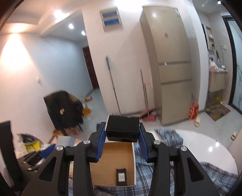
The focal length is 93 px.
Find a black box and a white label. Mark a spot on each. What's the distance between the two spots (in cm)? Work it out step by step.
Black box: pixel (122, 129), depth ≈ 10.6 cm
White label: pixel (121, 177), depth ≈ 22.1 cm
Offset in the image plane ≈ 21.0 cm
Depth offset = 22.1 - 10.6 = 11.5 cm
Straight-line distance = √(offset in the image plane² + depth offset²) = √(21.0² + 11.5²) = 23.9 cm
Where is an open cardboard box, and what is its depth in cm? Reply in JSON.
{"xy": [108, 160], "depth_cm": 30.6}
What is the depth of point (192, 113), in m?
1.175
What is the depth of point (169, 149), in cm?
6.4
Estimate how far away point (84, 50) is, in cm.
362.8
